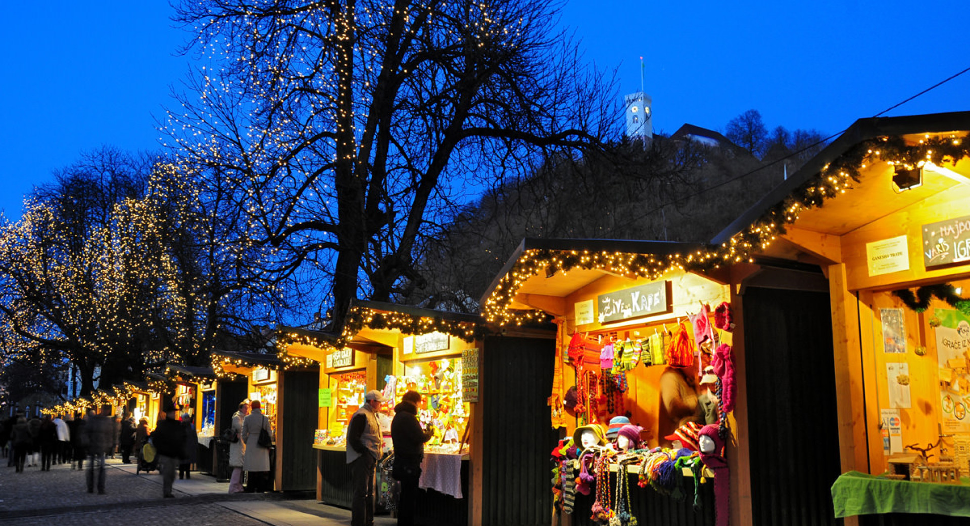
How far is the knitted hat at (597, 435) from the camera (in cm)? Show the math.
Opposite edges: (573, 439), (605, 433)
Real size ~ 33.3 cm
Size in pixels = sqrt((605 - 573)**2 + (439 - 433)**2) = 33 px
Focal length ~ 830 px
Distance from the camera = focal length * real size / size in pixels = 830 * 33.3 / 33 = 837.5 cm
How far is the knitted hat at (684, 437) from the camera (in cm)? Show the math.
Opposite edges: (664, 436), (698, 447)
Real size ~ 31.1 cm
Size in pixels = sqrt((698 - 664)**2 + (447 - 436)**2) = 36 px
Distance from the camera = focal length * real size / size in pixels = 830 * 31.1 / 36 = 717.0 cm
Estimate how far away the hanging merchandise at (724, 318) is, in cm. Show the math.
Opposite edges: (723, 301), (729, 332)
Real size ~ 25.8 cm
Size in pixels = sqrt((729 - 723)**2 + (332 - 301)**2) = 32 px
Distance from the camera = focal length * real size / size in pixels = 830 * 25.8 / 32 = 669.2 cm
